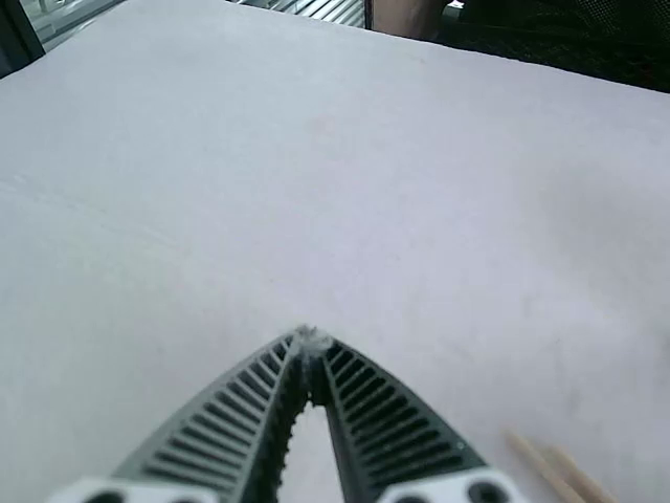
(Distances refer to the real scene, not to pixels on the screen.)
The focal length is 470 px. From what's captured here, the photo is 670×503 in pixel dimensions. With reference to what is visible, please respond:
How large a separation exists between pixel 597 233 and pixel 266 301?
186mm

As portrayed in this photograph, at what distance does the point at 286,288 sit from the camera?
0.245m

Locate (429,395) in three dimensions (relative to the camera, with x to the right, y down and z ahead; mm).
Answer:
(46, 66, 212)

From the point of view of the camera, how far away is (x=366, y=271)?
251 millimetres

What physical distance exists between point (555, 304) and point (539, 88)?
0.610 ft

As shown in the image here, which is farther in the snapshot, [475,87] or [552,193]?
[475,87]

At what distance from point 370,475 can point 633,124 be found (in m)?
0.331

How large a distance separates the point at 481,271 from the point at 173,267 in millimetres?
163

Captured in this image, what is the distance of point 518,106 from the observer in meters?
0.336

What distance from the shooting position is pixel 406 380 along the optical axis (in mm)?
216

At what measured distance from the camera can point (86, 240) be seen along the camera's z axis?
10.46 inches

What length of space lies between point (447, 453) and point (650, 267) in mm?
221

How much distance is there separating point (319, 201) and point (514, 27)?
444 mm

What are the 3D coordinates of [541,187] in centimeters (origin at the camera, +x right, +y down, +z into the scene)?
(13.0, -3.6, 28.7)

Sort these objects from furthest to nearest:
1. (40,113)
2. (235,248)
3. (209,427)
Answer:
(40,113)
(235,248)
(209,427)

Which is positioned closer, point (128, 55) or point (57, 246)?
point (57, 246)

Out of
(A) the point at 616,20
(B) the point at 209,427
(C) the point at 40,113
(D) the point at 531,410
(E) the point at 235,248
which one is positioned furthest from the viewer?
(A) the point at 616,20

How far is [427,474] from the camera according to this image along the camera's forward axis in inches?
3.39

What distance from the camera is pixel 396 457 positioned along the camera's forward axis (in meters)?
0.091

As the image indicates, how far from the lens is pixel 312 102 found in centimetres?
34.1

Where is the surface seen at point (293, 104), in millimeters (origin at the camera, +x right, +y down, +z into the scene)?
(-23, -101, 340)

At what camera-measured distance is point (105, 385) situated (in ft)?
0.709

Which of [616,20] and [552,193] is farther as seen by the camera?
[616,20]
